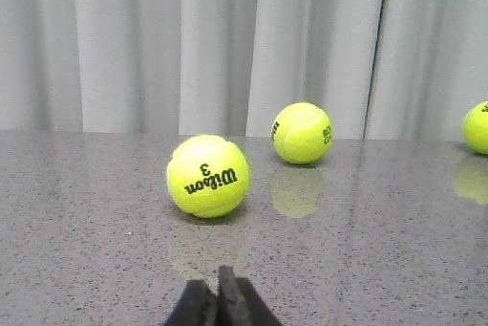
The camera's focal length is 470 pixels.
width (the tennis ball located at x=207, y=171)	0.067 m
